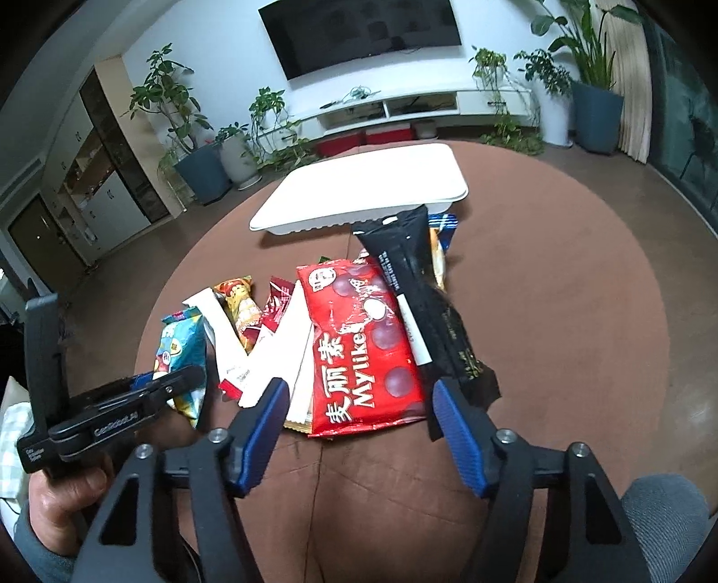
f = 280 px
Distance of the point at <461, 106> from camera < 90 centimeters?
1. No 2. Yes
1. No

I'd like to know which is nearer the camera: the point at <569, 398> or the point at <214, 407>.
1. the point at <214, 407> 2. the point at <569, 398>
2. the point at <569, 398>

Need to know the nearer one: the point at <323, 289> or the point at <174, 195>.
1. the point at <174, 195> 2. the point at <323, 289>
2. the point at <323, 289>

Estimate depth: the point at <199, 333>.
1. 12.5 centimeters 2. 19.6 centimeters 3. 30.7 centimeters 4. 48.2 centimeters
2. 19.6 centimeters

What distance separates the point at <578, 188> from the camera?
1. 26.6 centimeters 2. 49.8 centimeters 3. 93.3 centimeters
1. 26.6 centimeters

Taking depth into account, what's the distance between the point at <578, 188> and the point at <569, 398>?
1. 31.5 centimeters 2. 52.6 centimeters 3. 18.8 centimeters
1. 31.5 centimeters

